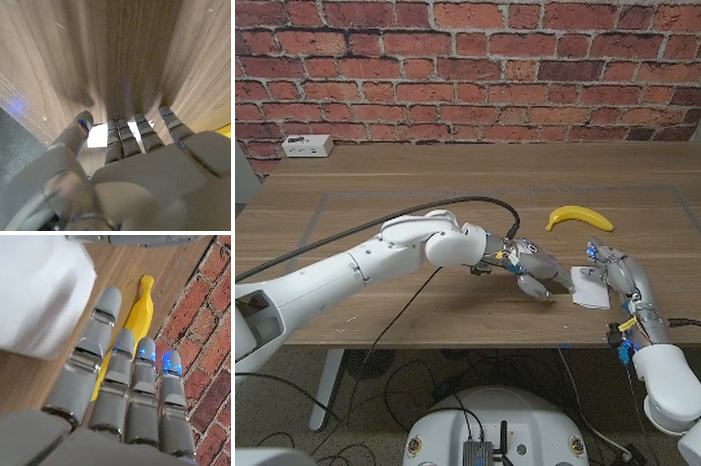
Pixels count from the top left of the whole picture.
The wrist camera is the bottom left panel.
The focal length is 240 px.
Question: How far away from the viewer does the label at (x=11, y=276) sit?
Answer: about 13.8 centimeters

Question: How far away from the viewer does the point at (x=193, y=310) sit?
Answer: about 70.8 centimeters

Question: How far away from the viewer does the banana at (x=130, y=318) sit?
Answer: about 35.5 centimeters

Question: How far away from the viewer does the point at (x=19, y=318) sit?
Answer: about 16.0 centimeters

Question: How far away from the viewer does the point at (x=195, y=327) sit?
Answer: about 70.3 centimeters

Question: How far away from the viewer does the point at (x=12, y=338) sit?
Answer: about 16.4 centimeters

